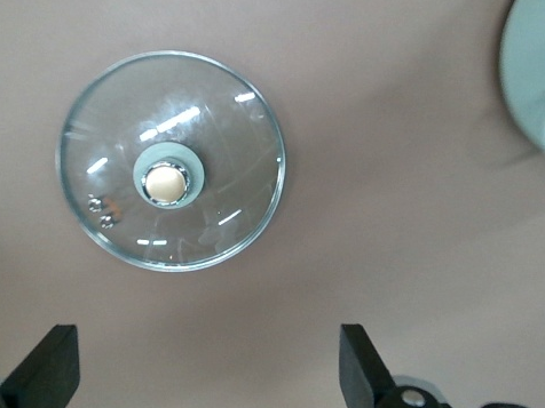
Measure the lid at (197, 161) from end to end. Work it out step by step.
Real size: about 24.1 cm
Endpoints: (57, 161), (284, 161)
Size in the image = 284 - 57 = 227 px
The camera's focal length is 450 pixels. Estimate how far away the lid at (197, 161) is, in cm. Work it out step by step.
Distance from the camera = focal length * real size / size in the image = 450 * 24.1 / 227 = 47.8 cm
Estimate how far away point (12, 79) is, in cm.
44.7
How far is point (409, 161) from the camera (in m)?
0.49
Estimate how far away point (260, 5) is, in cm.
43.8
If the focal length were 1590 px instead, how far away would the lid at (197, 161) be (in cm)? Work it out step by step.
Distance from the camera = focal length * real size / size in the image = 1590 * 24.1 / 227 = 168.8 cm
